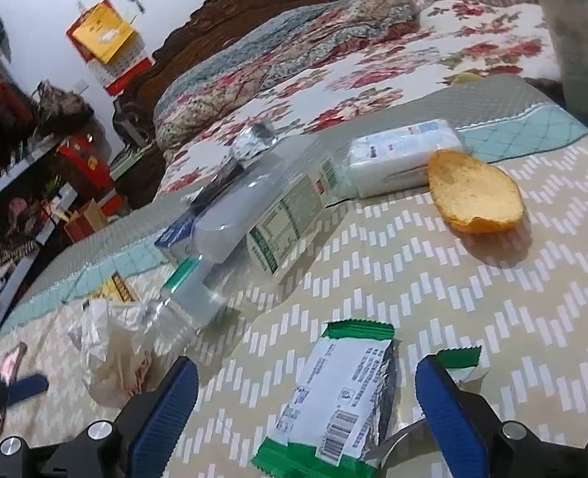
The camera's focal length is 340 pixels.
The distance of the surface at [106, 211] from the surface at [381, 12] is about 1820 mm.
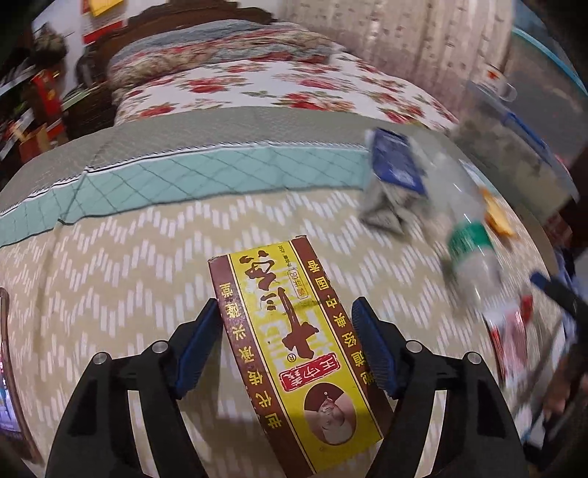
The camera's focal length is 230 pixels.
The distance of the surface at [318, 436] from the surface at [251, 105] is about 613 mm.
